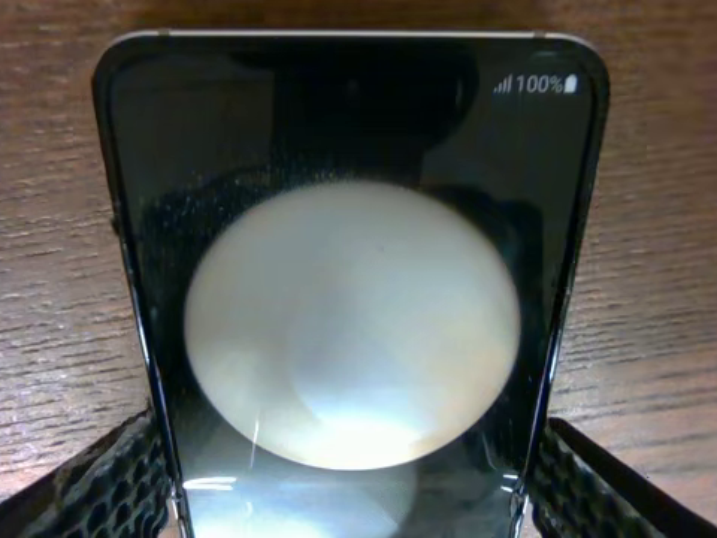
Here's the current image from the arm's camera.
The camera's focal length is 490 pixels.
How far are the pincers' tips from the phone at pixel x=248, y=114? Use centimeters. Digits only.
6.4

